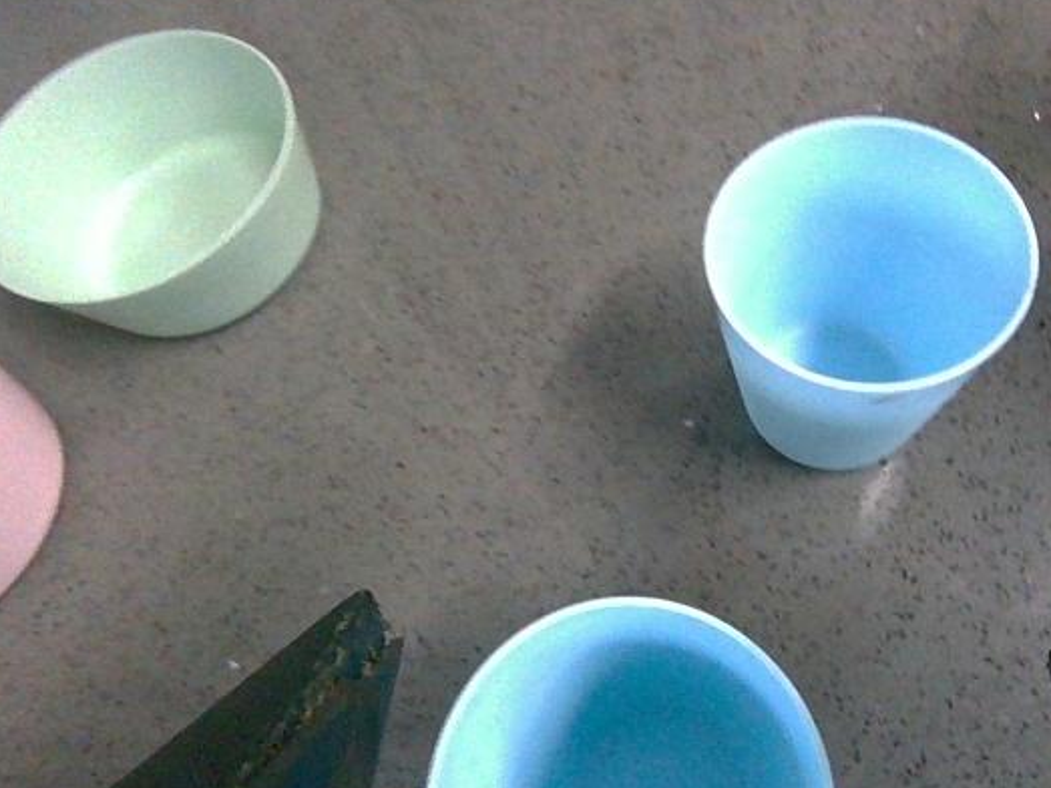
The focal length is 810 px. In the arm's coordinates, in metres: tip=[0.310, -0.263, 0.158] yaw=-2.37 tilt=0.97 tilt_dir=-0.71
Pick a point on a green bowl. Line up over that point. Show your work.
Green bowl: pixel (145, 181)
Spot straight below the gripper: (724, 718)
Offset right in the image ≈ -0.228 m
Offset up in the image ≈ 0.207 m
Image right, in the arm's axes = (cos(yaw), sin(yaw)) = (cos(-2.37), sin(-2.37)) = (-0.717, -0.697)
Image up, in the arm's axes = (-sin(yaw), cos(yaw)) = (0.697, -0.717)
Move = offset right * image right + offset up * image up = -0.228 * (-0.717, -0.697) + 0.207 * (0.697, -0.717) = (0.308, 0.010) m
New position = tip + move = (0.310, -0.263) + (0.308, 0.010) = (0.618, -0.253) m
Length of the move = sqrt(0.308^2 + 0.010^2) = 0.308 m
Lined up before moving (within 0.02 m)? 0.308 >= 0.02, so no
